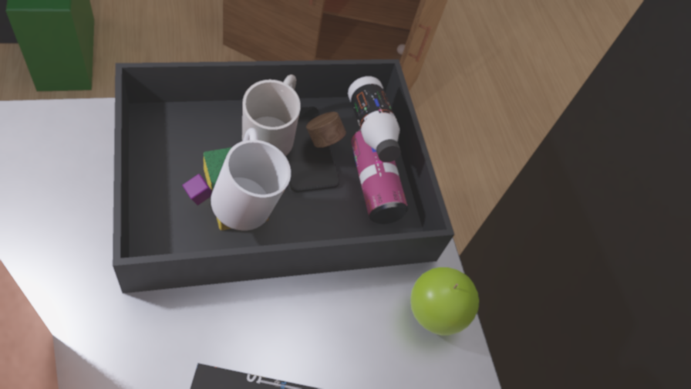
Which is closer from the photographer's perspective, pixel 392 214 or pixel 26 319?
pixel 26 319

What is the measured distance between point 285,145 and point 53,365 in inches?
14.91

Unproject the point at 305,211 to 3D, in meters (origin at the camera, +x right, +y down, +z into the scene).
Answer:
(-0.055, 0.023, 0.803)

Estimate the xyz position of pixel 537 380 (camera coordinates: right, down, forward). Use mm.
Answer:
(414, 399, 1279)

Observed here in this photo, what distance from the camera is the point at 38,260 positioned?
0.707m

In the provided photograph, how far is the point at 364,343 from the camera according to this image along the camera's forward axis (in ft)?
2.362

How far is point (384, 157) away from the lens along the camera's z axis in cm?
76.7

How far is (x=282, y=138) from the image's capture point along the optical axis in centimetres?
77.6

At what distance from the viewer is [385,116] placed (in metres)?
0.777

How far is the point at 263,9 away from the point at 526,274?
1.256m

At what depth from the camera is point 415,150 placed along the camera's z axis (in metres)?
0.827

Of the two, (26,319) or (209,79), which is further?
(209,79)

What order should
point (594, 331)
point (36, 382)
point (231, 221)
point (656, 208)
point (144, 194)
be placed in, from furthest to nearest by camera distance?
point (594, 331)
point (656, 208)
point (144, 194)
point (231, 221)
point (36, 382)

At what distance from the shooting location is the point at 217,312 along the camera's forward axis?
71.0 cm

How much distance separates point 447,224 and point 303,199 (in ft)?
0.658

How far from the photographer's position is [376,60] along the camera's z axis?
0.881 m

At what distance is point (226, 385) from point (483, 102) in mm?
1858

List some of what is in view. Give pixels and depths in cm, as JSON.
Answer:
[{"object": "phone", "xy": [310, 158], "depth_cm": 84.2}, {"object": "can", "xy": [379, 184], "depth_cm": 78.6}, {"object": "cylinder", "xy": [326, 130], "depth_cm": 81.5}, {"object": "bottle", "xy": [375, 117], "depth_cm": 77.6}]
